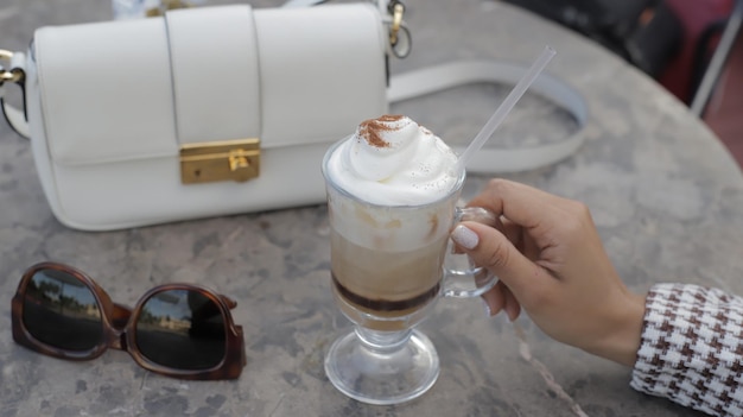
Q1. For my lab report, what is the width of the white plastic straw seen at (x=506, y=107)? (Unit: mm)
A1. 6

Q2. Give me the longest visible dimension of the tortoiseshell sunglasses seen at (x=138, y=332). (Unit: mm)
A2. 143

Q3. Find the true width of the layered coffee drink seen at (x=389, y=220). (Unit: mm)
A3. 69

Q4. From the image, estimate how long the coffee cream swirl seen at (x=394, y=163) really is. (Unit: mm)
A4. 72

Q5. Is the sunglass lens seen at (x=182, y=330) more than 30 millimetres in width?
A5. Yes.

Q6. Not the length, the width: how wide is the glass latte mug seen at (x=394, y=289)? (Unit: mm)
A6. 94

